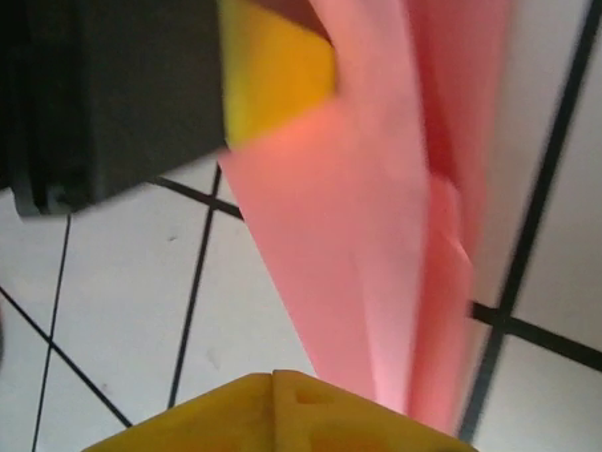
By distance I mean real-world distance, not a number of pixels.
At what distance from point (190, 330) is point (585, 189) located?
0.13 meters

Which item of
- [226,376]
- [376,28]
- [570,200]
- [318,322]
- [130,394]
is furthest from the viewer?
[130,394]

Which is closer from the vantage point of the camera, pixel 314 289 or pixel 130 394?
pixel 314 289

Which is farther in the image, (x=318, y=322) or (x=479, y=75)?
(x=318, y=322)

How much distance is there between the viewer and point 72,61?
0.10 metres

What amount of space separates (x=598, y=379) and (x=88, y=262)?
0.20 meters

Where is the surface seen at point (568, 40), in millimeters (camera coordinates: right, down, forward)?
(54, -38, 109)

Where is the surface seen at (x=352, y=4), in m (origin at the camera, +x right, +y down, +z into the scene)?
(0.013, -0.056, 0.133)

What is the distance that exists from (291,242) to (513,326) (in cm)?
6.5

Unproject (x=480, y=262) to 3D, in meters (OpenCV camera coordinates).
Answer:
(0.040, 0.008, 0.121)

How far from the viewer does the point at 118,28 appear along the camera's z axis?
10.6 cm

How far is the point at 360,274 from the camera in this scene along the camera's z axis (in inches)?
5.55

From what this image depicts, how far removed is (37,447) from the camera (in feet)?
0.88

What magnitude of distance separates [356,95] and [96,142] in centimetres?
6.7

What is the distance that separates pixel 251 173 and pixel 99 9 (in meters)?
0.07

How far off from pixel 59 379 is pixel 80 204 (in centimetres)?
17.3

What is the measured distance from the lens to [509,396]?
11.7 cm

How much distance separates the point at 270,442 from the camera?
67 millimetres

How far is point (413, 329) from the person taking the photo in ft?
0.42

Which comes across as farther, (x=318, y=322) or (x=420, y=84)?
(x=318, y=322)

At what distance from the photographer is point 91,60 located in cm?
10.3

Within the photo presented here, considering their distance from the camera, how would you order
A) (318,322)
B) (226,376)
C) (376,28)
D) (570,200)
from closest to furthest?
(570,200)
(376,28)
(318,322)
(226,376)

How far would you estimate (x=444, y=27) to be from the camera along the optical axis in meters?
0.13
